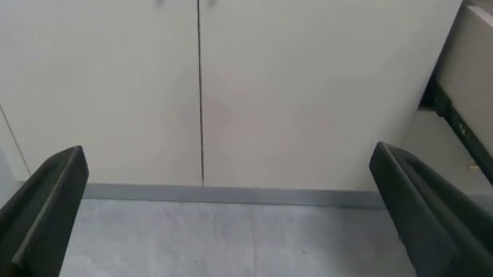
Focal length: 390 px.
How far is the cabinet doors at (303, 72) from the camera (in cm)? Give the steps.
Actual span ≈ 41.4 cm
Edge pixels: (202, 72), (430, 72)
Span in pixels = 430 - 202 = 228 px
Depth = focal length · actual span / span in pixels = 390 · 41.4 / 228 = 70.8 cm
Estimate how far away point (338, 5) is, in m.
0.615
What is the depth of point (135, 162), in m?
0.891
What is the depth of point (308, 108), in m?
0.757
